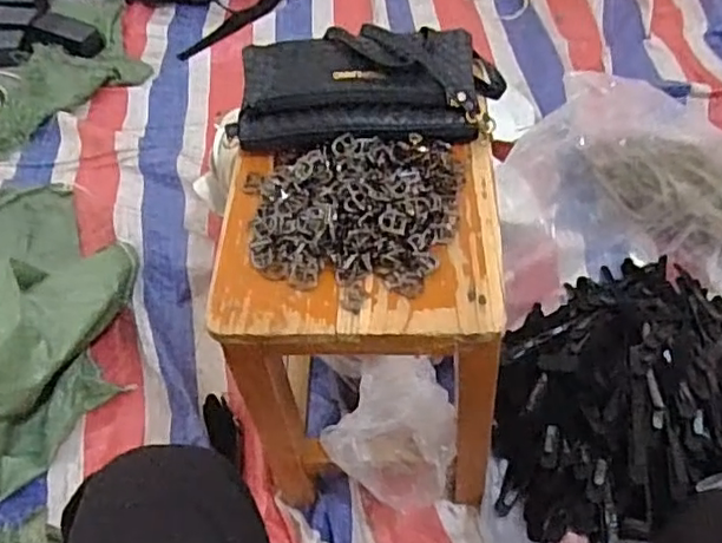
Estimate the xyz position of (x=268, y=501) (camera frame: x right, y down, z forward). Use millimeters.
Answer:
(-107, 265, 820)

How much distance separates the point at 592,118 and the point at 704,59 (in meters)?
0.395

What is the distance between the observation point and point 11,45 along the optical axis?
138.8cm

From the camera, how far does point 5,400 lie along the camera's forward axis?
0.816 m

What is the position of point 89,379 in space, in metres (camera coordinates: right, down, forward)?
(-0.355, 0.141, 0.929)

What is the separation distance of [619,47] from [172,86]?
2.699 ft

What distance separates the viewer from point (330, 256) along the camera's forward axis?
54.4 cm

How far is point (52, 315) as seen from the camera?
89.2cm

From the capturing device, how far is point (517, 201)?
0.954 m

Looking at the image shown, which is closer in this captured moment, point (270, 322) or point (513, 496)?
point (270, 322)

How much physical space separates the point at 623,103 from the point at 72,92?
0.945 m

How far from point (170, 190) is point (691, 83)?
87.3 centimetres

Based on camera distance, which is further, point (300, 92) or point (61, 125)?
point (61, 125)

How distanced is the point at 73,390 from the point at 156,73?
0.686 meters

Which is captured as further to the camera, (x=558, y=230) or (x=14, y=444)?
(x=558, y=230)

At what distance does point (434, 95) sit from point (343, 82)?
0.081 m

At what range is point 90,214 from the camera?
3.549ft

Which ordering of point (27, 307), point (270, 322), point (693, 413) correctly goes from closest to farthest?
point (270, 322) < point (693, 413) < point (27, 307)

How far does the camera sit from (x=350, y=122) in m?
0.609

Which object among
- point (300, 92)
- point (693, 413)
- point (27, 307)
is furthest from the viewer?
point (27, 307)

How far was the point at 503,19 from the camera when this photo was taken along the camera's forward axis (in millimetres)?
1365

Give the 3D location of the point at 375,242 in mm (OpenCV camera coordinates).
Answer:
(11, -22, 547)

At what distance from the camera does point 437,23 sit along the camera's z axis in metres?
1.394
